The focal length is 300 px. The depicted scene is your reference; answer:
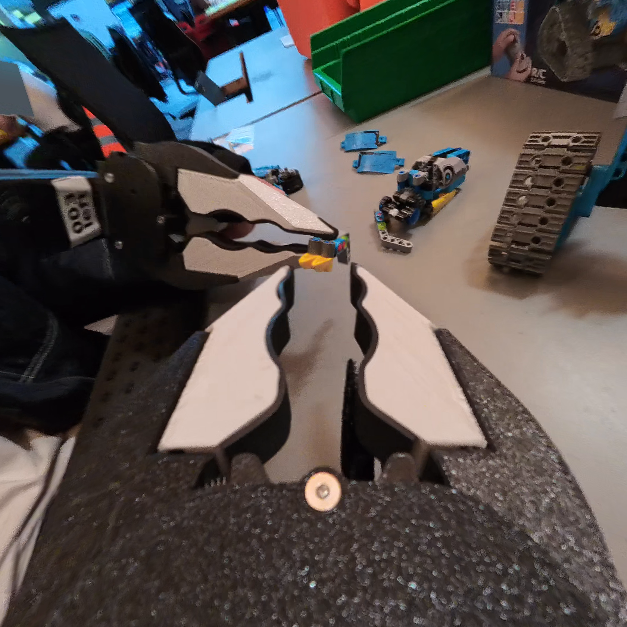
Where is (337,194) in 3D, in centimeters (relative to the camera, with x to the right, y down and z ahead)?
(3.2, -15.4, 37.7)

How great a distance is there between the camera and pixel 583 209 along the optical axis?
18.4 cm

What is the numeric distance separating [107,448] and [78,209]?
18.5 centimetres

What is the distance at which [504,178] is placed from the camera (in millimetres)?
293

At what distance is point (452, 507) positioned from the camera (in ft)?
0.16

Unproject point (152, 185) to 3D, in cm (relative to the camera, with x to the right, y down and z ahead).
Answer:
(-9.9, -8.0, 18.6)

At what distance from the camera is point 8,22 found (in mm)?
4225

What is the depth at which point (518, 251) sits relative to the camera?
20.1 cm

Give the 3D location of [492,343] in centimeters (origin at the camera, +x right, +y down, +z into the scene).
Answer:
(12.4, 2.0, 20.3)

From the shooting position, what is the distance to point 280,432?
7.6 centimetres

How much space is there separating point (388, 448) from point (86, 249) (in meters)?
0.37

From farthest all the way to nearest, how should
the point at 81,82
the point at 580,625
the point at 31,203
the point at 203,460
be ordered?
the point at 81,82, the point at 31,203, the point at 203,460, the point at 580,625

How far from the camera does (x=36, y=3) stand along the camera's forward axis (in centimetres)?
440.9

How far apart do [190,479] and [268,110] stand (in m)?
0.79

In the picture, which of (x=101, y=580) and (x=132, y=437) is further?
(x=132, y=437)

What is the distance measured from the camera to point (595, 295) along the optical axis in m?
0.20

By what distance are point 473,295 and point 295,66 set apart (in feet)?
3.08

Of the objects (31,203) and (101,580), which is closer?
(101,580)

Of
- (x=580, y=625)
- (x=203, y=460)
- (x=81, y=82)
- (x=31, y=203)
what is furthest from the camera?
(x=81, y=82)

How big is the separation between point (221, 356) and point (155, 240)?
0.15 meters

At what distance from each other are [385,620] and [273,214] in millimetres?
165

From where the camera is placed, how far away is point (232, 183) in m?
0.17

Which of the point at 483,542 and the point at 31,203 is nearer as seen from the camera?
the point at 483,542
